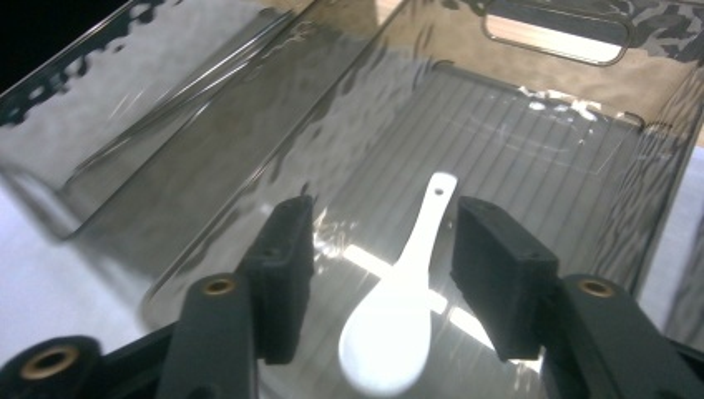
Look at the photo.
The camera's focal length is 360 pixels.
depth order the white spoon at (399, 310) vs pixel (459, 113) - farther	pixel (459, 113)
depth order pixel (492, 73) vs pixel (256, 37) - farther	pixel (256, 37)
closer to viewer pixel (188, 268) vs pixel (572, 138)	pixel (188, 268)
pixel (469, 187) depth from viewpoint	9.0 in
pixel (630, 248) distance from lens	5.3 in
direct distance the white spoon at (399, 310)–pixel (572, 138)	6.3 in
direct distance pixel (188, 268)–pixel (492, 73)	9.6 in
